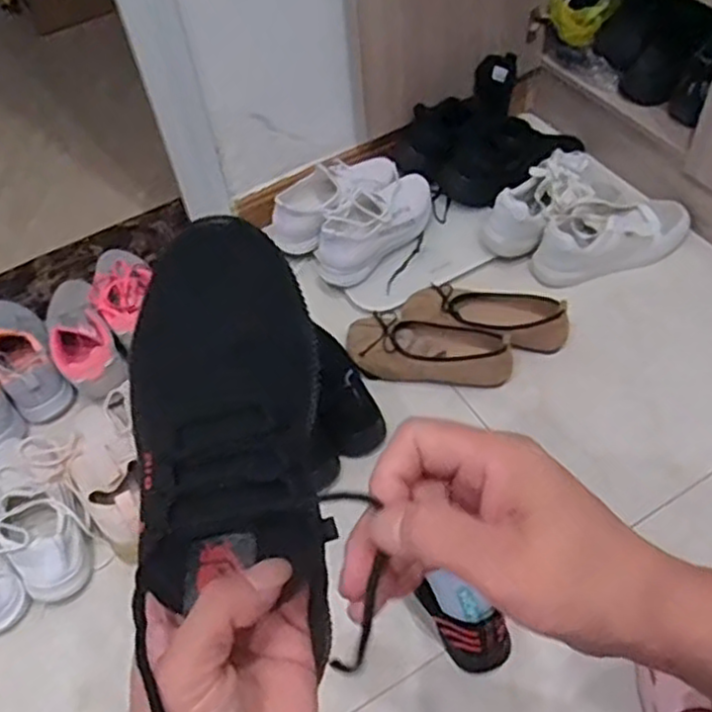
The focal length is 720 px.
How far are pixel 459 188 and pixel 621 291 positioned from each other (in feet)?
1.040

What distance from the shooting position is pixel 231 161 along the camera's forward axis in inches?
45.11

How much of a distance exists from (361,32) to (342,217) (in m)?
0.276

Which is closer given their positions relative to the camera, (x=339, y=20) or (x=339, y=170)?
(x=339, y=20)

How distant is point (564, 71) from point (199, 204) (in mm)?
685

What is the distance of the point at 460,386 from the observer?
3.333 feet

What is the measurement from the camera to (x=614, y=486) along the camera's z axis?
936mm

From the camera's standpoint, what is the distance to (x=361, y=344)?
1028mm

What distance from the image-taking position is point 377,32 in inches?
42.62

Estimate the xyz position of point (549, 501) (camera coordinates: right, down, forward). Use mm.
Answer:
(69, 52, 255)

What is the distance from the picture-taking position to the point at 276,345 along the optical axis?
1.088 feet

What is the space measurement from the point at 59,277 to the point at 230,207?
0.309 meters

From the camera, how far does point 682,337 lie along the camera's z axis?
3.439 feet

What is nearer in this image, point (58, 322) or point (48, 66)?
point (58, 322)

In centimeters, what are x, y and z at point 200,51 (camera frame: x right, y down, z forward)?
(-21.4, -41.7, 98.6)

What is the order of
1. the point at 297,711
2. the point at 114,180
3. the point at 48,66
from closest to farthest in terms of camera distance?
1. the point at 297,711
2. the point at 114,180
3. the point at 48,66

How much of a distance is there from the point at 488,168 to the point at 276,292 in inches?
35.92

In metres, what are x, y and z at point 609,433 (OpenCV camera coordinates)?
(0.342, 0.105, 0.969)

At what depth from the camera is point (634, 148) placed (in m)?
1.207

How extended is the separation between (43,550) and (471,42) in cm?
100.2

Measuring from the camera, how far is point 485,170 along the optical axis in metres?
1.179

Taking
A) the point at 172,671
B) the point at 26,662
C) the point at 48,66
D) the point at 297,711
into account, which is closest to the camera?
the point at 172,671

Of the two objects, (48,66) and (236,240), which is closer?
(236,240)
